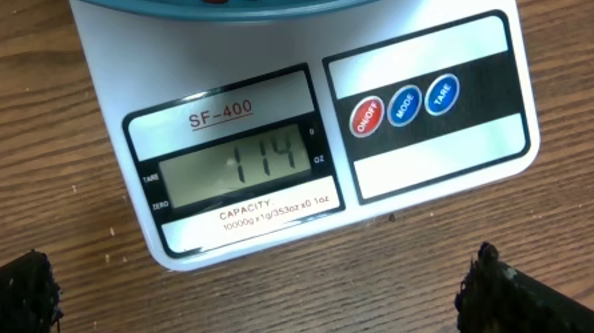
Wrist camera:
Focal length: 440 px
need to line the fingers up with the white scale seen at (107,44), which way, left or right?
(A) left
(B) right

(A) left

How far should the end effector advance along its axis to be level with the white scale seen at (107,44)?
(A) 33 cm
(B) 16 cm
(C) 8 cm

(C) 8 cm

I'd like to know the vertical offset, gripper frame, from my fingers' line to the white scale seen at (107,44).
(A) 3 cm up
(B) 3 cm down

(A) 3 cm up

